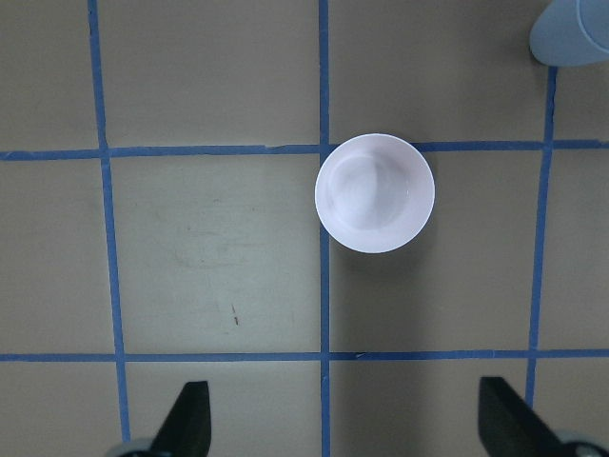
Query: How far is the spot at pixel (455, 91) to the spot at pixel (420, 288)? In cm, please.
Result: about 22 cm
Query: What's the straight distance from the spot at pixel (50, 70) over to the spot at pixel (184, 294)? In cm, please.
Result: about 28 cm
Query: Is the spot at pixel (455, 91) less than 30 cm from the camera? Reply YES or NO.
Result: NO
